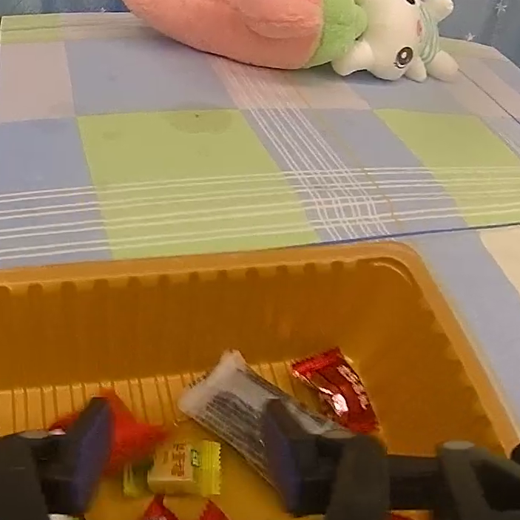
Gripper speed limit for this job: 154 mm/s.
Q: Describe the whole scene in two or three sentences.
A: An orange-brown tray with several small wrapped items, including red, yellow and clear-whitish ones, sits on a surface covered by a blue, green and beige checked cloth. A pink, green and white plush toy lies at the back. Dark gripper parts are visible along the bottom edge.
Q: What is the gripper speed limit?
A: 154 mm/s
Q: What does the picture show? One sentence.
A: A gripper is positioned over an orange-brown tray holding a few wrapped snacks, with a plush toy lying behind it on a checked cloth.
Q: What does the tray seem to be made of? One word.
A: Plastic
